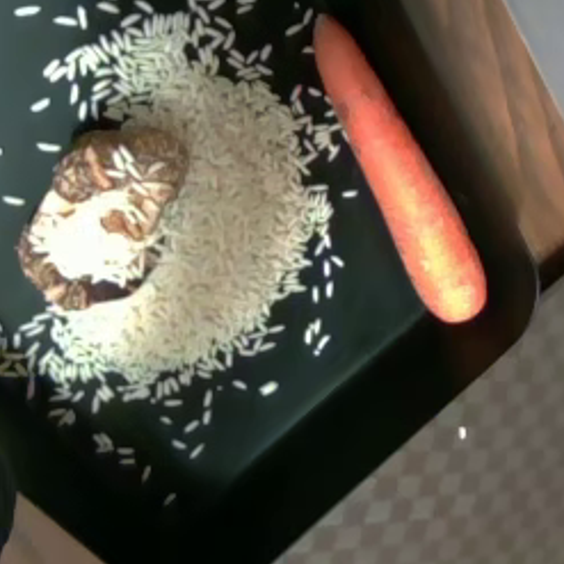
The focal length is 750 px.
Figure out the length of the carrot seen at (423,222). Use centimeters. Tell me briefly.
Answer: It measures roughly 13.2 cm.
How wide do my fingers need to spread to hold the carrot seen at (423,222) in centimeters? Tell me briefly.
Answer: Maybe 2.3 cm.
